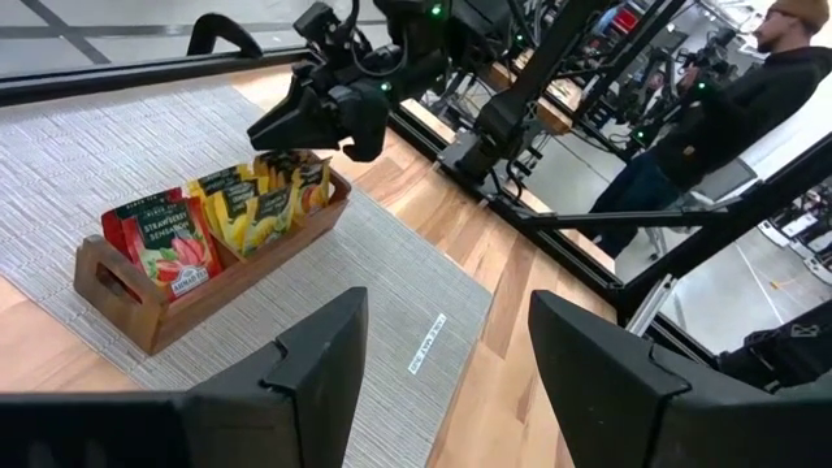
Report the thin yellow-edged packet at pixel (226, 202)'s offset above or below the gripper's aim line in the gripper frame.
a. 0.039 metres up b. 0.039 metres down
b
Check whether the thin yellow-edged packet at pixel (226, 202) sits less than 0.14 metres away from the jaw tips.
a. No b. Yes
a
